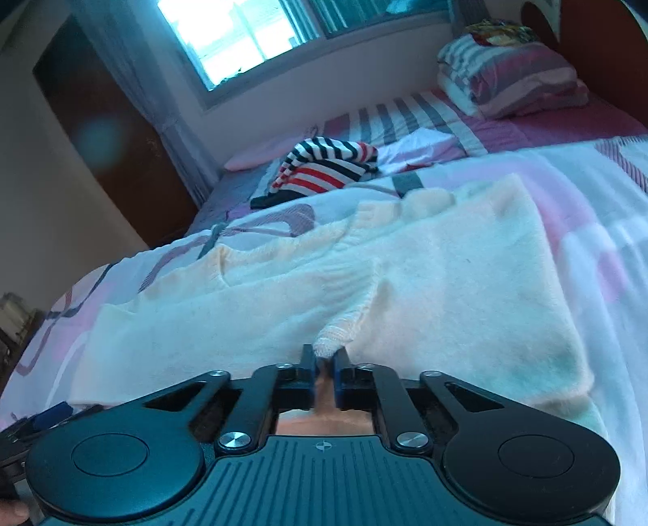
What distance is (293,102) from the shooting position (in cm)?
153.9

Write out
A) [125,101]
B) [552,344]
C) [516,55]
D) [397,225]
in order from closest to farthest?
[552,344], [397,225], [516,55], [125,101]

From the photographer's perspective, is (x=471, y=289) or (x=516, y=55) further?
(x=516, y=55)

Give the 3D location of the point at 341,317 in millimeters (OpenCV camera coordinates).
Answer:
(10, 20, 156)

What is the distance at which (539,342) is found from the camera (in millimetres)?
119

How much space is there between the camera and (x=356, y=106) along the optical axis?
4.984 feet

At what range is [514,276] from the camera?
14.9cm

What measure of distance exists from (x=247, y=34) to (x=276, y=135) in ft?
2.447

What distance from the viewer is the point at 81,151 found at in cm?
176.3

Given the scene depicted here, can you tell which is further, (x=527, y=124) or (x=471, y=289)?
(x=527, y=124)

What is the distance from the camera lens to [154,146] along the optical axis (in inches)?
67.91

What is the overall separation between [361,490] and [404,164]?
2.767 ft

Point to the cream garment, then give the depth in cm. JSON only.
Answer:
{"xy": [336, 340], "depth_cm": 14.6}

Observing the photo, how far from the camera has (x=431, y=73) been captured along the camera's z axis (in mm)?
1297

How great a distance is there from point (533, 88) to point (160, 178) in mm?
2291

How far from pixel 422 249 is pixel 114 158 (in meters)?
2.535

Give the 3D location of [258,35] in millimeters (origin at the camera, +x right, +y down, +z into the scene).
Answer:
(-398, -1514, 1376)

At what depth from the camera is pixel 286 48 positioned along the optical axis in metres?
1.427
